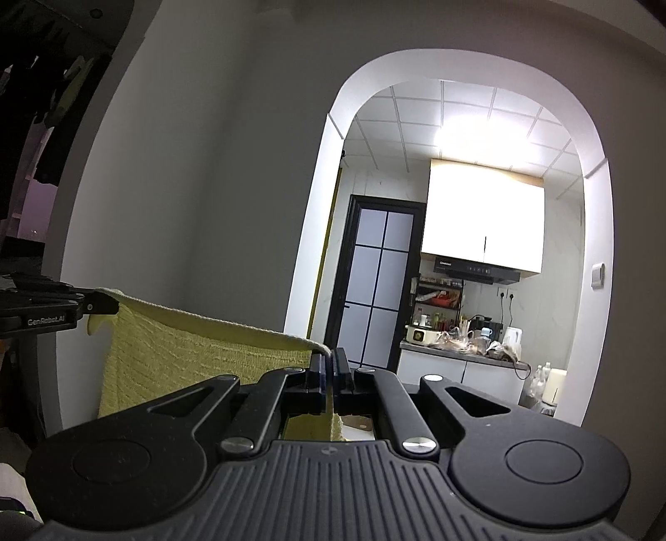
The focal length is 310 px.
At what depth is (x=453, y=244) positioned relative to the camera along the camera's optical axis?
2208 mm

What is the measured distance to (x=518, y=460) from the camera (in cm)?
4.5

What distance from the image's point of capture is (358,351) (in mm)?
2813

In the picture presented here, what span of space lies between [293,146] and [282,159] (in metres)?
0.070

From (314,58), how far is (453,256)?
167.2cm

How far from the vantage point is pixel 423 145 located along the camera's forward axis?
2.159m

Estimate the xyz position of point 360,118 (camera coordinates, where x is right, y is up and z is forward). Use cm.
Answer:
(21.8, 116.2, 198.8)

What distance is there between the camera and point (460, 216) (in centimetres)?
220.4

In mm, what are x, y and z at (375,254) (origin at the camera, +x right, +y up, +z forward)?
(424, 252, 2838)

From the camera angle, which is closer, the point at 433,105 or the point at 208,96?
the point at 208,96

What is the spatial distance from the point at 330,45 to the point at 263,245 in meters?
1.011

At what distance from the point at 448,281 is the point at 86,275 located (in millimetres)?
2491

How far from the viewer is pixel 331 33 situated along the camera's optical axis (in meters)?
1.150

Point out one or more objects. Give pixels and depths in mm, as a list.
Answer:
- towel [200, 358]: 176 mm

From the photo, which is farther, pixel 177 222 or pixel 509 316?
pixel 509 316

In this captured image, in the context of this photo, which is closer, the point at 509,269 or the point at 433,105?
the point at 433,105

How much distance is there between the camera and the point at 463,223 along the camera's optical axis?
86.35 inches

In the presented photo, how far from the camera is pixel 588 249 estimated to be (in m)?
0.954
